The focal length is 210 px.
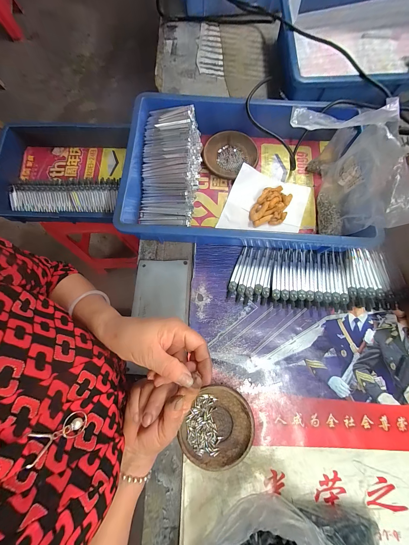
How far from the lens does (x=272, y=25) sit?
51.3 cm

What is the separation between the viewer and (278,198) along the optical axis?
0.41 metres

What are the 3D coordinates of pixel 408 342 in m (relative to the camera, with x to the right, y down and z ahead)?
(0.351, 0.120, 0.361)

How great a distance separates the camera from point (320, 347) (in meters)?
0.36

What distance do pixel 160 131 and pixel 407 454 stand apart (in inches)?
26.78

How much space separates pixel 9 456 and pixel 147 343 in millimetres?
129

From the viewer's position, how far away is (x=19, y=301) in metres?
0.22

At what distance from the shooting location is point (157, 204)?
0.40m

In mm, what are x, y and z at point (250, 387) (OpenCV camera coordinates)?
(76, 191, 348)

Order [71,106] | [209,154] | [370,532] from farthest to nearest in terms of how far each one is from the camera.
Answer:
1. [71,106]
2. [209,154]
3. [370,532]

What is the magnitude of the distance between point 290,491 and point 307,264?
358 millimetres

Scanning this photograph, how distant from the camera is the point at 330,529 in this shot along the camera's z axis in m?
0.28

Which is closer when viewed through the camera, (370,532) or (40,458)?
(40,458)

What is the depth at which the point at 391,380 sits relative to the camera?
1.138 feet

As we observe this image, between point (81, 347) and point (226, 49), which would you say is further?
point (226, 49)

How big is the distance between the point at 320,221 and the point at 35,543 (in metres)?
0.53

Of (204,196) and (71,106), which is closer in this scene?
(204,196)

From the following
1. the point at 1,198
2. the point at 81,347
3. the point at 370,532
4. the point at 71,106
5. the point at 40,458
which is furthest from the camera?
the point at 71,106

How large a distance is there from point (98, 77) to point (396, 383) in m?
1.90

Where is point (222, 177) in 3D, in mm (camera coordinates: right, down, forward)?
(38, -195, 429)

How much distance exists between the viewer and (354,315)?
37.4cm

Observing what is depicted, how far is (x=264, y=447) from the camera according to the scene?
1.071ft

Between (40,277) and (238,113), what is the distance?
45.6 cm
